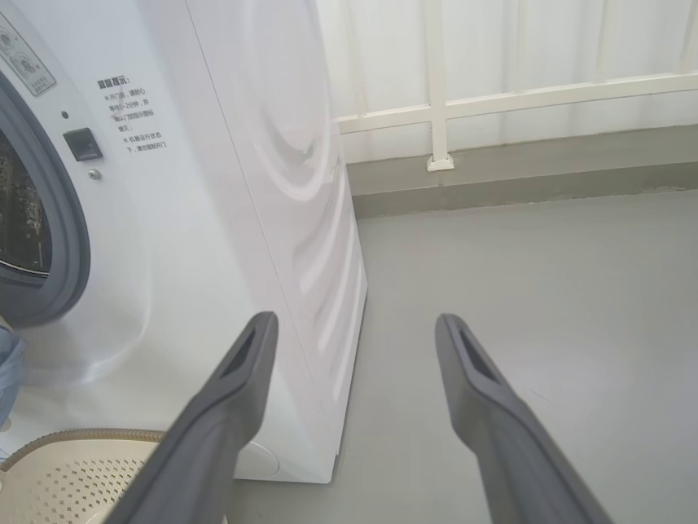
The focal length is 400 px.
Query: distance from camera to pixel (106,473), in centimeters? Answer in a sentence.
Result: Looking through the camera, pixel (106,473) is about 50.4 cm away.
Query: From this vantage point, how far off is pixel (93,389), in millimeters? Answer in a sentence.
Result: From where the picture was taken, pixel (93,389) is about 428 mm away.
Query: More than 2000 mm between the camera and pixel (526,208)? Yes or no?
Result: no
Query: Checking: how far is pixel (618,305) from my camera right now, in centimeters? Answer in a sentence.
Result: Seen from the camera, pixel (618,305) lies at a depth of 67.3 cm.
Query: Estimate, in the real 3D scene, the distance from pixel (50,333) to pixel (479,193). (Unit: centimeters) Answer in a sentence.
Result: Pixel (479,193) lies at a distance from pixel (50,333) of about 94.2 cm.
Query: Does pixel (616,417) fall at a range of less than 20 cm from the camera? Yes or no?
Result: no
